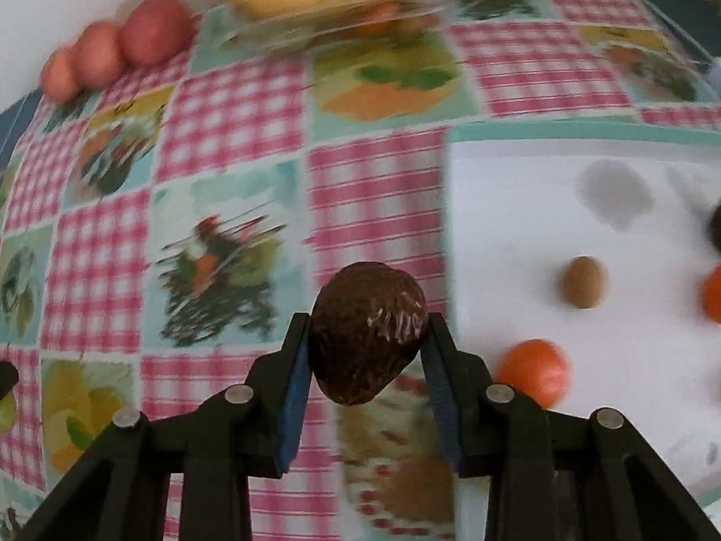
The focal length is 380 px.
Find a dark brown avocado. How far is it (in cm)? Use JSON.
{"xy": [370, 310], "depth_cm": 9.9}
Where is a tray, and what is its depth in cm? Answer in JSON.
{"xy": [527, 203], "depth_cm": 20.1}
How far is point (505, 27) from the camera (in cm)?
27.8
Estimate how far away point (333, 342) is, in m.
0.101
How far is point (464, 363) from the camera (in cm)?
9.0
